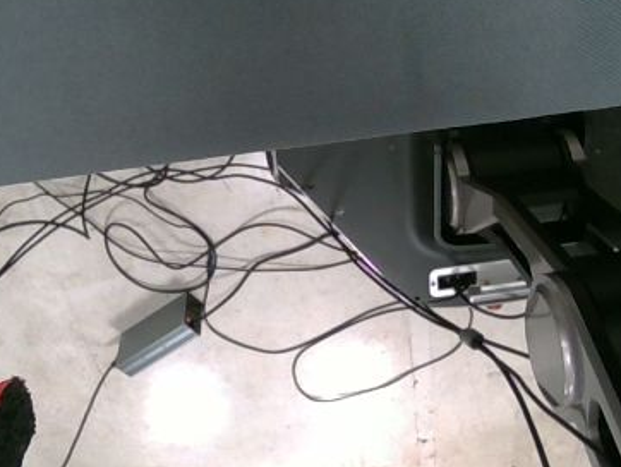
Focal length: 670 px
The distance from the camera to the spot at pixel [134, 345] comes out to 5 feet.
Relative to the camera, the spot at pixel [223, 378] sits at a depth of 5 feet.
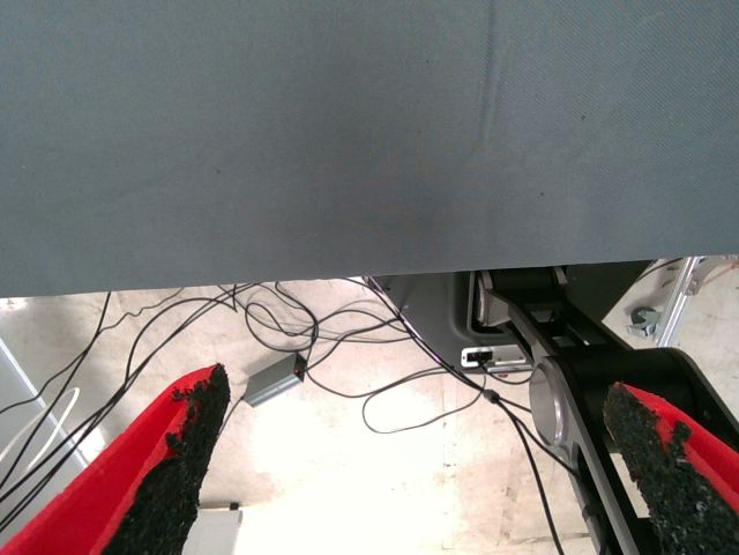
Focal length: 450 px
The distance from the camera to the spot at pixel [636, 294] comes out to 4 feet.
